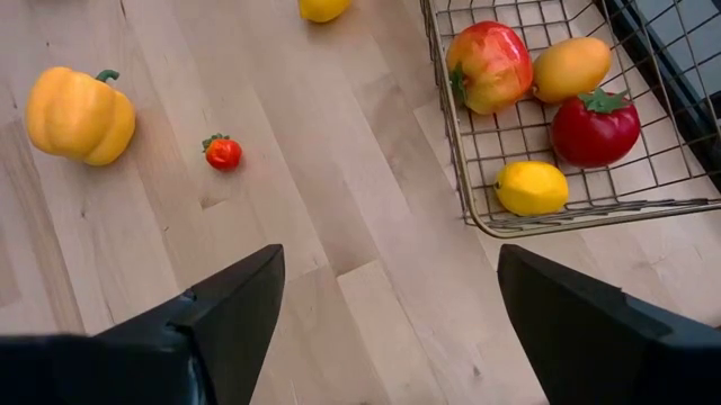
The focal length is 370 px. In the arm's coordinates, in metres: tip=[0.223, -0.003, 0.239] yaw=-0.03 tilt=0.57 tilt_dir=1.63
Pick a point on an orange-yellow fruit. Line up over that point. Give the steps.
Orange-yellow fruit: pixel (571, 69)
Going straight down, the gripper lands at: (385, 275)
Gap right in the picture ≈ 0.173 m
Gap up in the picture ≈ 0.187 m
Picture right, in the arm's axes = (cos(yaw), sin(yaw)) = (cos(-0.03), sin(-0.03)) = (1.000, -0.030)
Picture up, in the arm's axes = (-sin(yaw), cos(yaw)) = (0.030, 1.000)
Move = gap right × picture right + gap up × picture up = 0.173 × (1.000, -0.030) + 0.187 × (0.030, 1.000) = (0.179, 0.182) m
Goal = tip + move = (0.223, -0.003) + (0.179, 0.182) = (0.402, 0.179) m
Length of the move = √(0.179² + 0.182²) = 0.255 m
Lined up before moving (within 0.02 m)? 0.255 ≥ 0.02, so no
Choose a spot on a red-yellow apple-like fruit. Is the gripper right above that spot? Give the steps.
Red-yellow apple-like fruit: pixel (489, 68)
Going straight down, the gripper lands at: (385, 275)
Gap right in the picture ≈ 0.091 m
Gap up in the picture ≈ 0.176 m
Picture right, in the arm's axes = (cos(yaw), sin(yaw)) = (cos(-0.03), sin(-0.03)) = (1.000, -0.030)
Picture up, in the arm's axes = (-sin(yaw), cos(yaw)) = (0.030, 1.000)
Move = gap right × picture right + gap up × picture up = 0.091 × (1.000, -0.030) + 0.176 × (0.030, 1.000) = (0.096, 0.173) m
Goal = tip + move = (0.223, -0.003) + (0.096, 0.173) = (0.319, 0.170) m
Length of the move = √(0.096² + 0.173²) = 0.198 m
Lined up (within 0.02 m)? 0.198 ≥ 0.02, so no
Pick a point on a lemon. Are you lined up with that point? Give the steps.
Lemon: pixel (531, 188)
Going straight down, the gripper lands at: (385, 275)
Gap right in the picture ≈ 0.128 m
Gap up in the picture ≈ 0.075 m
Picture right, in the arm's axes = (cos(yaw), sin(yaw)) = (cos(-0.03), sin(-0.03)) = (1.000, -0.030)
Picture up, in the arm's axes = (-sin(yaw), cos(yaw)) = (0.030, 1.000)
Move = gap right × picture right + gap up × picture up = 0.128 × (1.000, -0.030) + 0.075 × (0.030, 1.000) = (0.130, 0.071) m
Goal = tip + move = (0.223, -0.003) + (0.130, 0.071) = (0.353, 0.068) m
Length of the move = √(0.130² + 0.071²) = 0.148 m
Lined up (within 0.02 m)? 0.148 ≥ 0.02, so no
